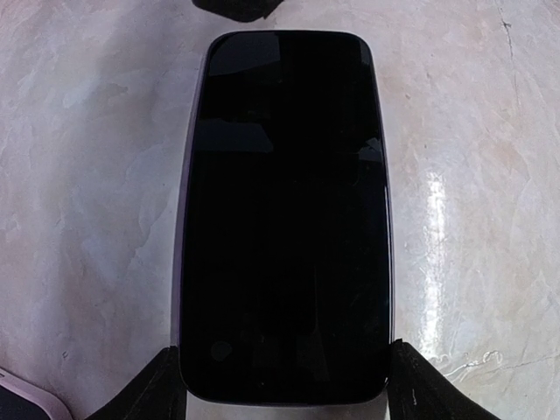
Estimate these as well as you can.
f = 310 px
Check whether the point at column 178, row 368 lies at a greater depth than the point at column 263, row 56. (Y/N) N.
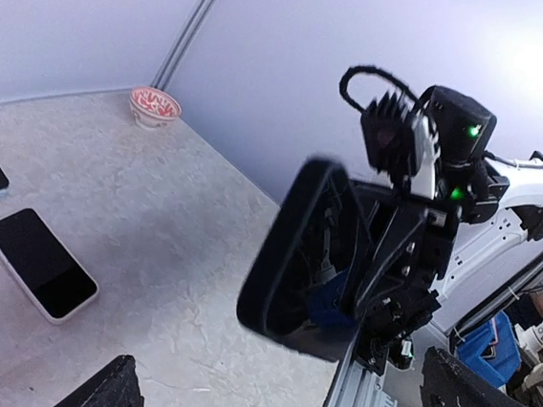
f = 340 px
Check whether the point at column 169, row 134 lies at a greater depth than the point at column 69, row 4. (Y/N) Y.
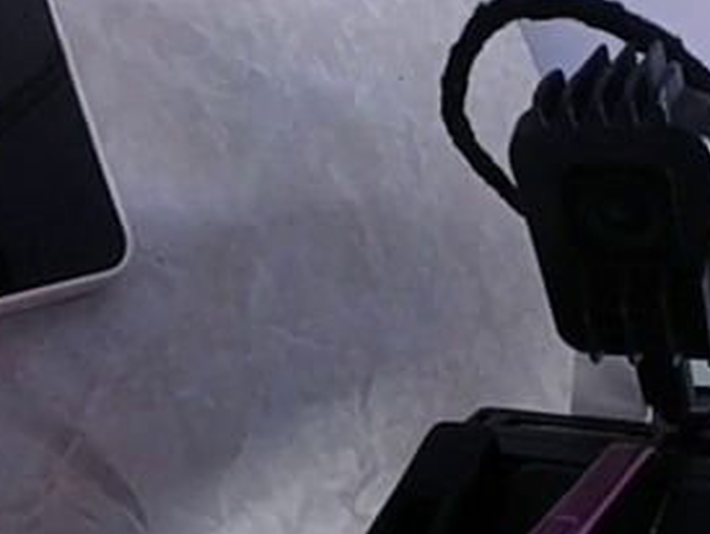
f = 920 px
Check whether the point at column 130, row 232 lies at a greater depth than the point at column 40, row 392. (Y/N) Y.
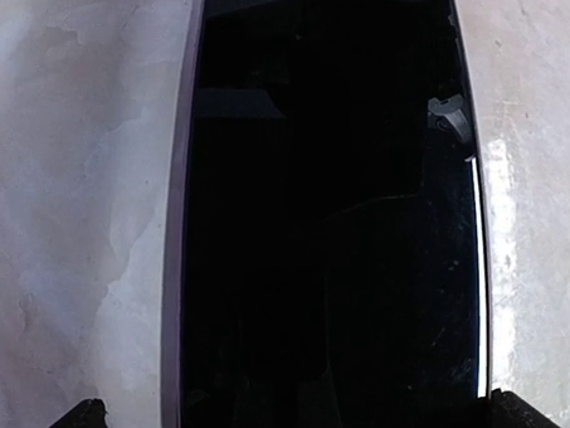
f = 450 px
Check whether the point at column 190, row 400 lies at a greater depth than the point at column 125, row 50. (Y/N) N.
